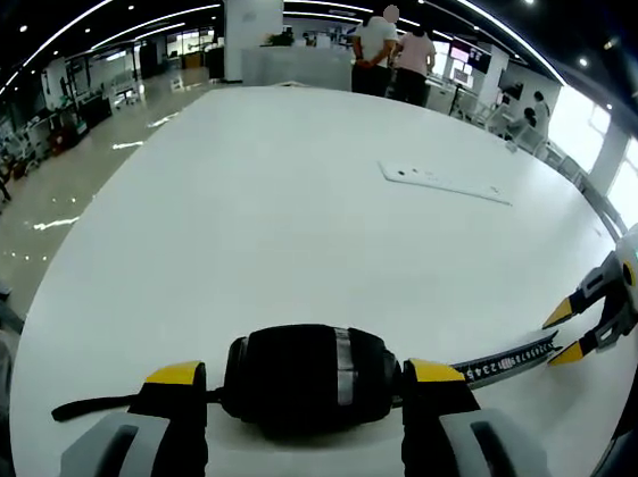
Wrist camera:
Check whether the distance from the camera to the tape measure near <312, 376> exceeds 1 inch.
yes
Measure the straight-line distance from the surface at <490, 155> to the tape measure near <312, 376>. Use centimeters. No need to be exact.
77 centimeters
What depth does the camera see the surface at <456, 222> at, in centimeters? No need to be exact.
29 centimeters
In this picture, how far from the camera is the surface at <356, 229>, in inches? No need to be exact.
10 inches
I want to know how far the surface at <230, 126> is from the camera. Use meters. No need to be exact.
0.42 meters
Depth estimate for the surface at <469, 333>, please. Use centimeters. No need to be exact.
18 centimeters
